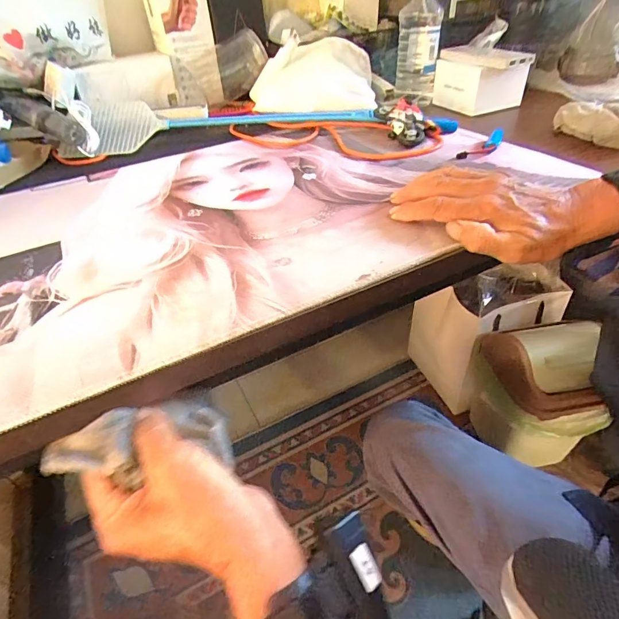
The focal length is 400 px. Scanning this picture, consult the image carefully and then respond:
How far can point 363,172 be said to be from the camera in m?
0.493

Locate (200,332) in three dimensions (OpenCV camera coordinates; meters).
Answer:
(-0.079, 0.016, 0.293)

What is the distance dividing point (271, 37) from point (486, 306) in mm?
724

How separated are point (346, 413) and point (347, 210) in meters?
0.813

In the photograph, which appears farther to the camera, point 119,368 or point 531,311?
point 531,311

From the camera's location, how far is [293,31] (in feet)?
2.394

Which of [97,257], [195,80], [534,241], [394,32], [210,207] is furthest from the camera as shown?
[394,32]

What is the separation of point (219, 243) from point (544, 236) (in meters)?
0.288

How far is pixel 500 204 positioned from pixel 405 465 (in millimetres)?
344

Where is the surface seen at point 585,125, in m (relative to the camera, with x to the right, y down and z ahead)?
(0.369, -0.245, 0.540)

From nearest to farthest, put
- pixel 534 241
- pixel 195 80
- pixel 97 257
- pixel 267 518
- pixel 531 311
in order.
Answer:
pixel 267 518
pixel 534 241
pixel 97 257
pixel 195 80
pixel 531 311

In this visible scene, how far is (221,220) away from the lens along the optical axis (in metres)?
0.418

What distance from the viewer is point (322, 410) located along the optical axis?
114.3 cm

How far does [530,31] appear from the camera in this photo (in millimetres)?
719

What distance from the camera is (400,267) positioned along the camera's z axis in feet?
1.113

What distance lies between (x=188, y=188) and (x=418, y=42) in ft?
1.604

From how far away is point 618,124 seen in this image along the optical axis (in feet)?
1.632

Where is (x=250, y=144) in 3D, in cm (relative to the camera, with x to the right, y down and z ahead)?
(-8.6, -24.2, 59.4)

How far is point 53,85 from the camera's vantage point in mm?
628

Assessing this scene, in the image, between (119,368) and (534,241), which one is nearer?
(119,368)

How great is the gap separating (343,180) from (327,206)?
69mm

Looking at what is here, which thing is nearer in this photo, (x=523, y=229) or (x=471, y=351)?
(x=523, y=229)

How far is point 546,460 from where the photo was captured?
3.120 feet
